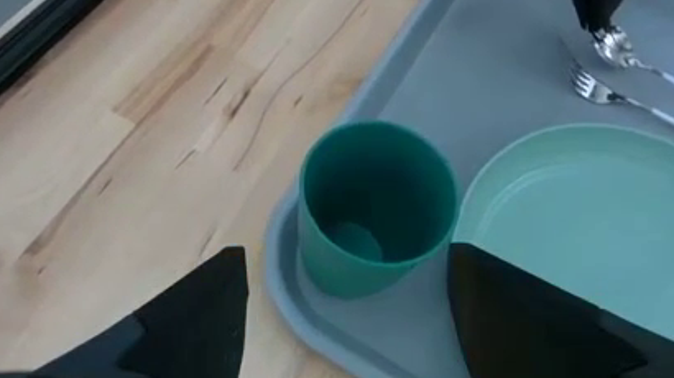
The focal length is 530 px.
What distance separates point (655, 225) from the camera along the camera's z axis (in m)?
0.391

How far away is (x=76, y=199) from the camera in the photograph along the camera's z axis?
1.109 ft

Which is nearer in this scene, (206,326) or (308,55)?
(206,326)

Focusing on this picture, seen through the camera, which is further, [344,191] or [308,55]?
[308,55]

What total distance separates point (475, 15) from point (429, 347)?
28.9 centimetres

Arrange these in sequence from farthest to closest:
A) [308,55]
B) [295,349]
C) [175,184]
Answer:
[308,55] → [175,184] → [295,349]

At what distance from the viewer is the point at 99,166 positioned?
352mm

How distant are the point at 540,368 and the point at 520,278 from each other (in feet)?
0.058

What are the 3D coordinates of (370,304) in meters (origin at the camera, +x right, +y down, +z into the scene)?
(0.020, 0.072, 0.338)

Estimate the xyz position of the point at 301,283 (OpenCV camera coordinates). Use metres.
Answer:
(-0.022, 0.059, 0.332)

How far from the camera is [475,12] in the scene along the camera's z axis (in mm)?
469

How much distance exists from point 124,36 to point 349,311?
10.65 inches

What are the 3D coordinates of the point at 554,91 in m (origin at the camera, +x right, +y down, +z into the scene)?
(0.176, -0.080, 0.443)

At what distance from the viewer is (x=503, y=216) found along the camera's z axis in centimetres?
37.5

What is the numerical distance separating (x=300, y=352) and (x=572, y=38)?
0.356 metres

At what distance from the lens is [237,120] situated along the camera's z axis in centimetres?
38.6

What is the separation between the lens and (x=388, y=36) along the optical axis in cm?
44.8

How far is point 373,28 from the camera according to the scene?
45.0 centimetres

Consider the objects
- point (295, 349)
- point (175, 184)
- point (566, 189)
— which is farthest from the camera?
point (566, 189)

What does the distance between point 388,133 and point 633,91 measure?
0.287m

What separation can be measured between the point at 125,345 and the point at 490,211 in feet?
1.084

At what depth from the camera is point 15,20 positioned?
0.379 meters
